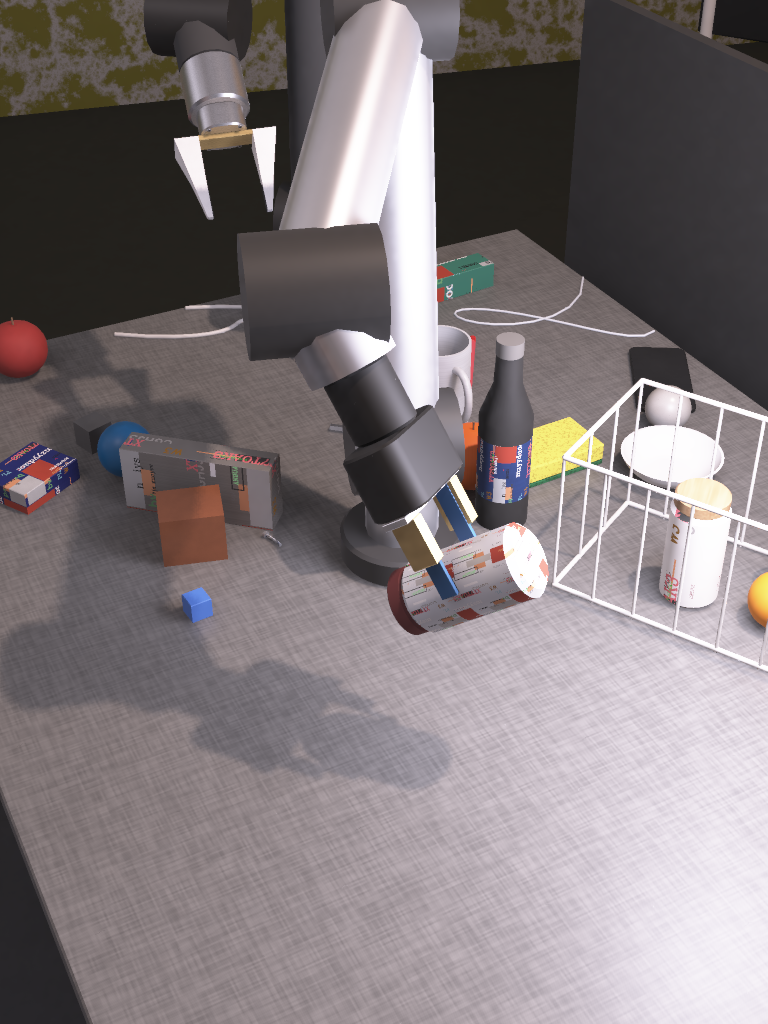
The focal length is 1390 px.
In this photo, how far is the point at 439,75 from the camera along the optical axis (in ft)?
15.968

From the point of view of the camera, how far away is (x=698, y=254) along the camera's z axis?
1.981 meters

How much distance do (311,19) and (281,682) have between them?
0.789m

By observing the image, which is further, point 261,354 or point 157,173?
point 157,173

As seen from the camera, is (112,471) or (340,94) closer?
(340,94)

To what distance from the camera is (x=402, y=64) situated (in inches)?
47.48

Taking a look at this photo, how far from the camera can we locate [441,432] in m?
1.174

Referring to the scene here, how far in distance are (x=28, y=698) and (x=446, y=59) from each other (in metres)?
0.728

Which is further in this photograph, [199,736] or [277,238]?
[199,736]

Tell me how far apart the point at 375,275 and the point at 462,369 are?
0.594 metres

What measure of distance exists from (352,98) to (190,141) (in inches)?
14.91

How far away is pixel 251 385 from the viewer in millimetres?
1831

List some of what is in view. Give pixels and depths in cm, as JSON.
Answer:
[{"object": "bottle", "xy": [504, 440], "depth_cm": 149.9}]

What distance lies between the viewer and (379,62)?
3.907 ft

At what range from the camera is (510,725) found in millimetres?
1327

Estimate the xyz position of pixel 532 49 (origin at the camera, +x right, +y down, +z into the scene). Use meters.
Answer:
(0.525, -1.635, 4.924)

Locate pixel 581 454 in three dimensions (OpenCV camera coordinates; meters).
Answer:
(0.234, -0.068, 1.653)

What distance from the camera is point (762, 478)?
5.426 feet
